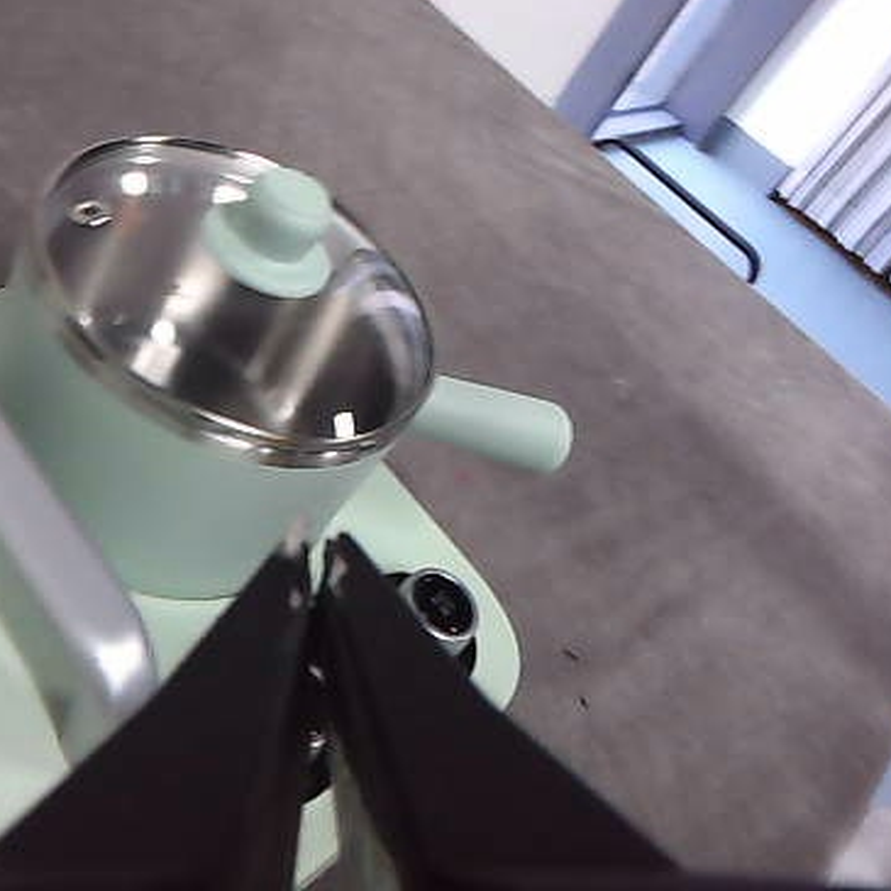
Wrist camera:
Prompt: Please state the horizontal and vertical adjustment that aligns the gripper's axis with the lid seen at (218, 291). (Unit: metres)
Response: 0.035 m to the left and 0.058 m down.

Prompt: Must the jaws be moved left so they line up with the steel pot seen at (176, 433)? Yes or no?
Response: Yes.

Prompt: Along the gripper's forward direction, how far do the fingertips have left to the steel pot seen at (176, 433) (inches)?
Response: About 8.1 in.

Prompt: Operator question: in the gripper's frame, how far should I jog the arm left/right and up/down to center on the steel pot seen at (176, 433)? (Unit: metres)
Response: 0.045 m to the left and 0.087 m down.

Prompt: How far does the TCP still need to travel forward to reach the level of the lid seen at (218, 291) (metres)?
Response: About 0.254 m.

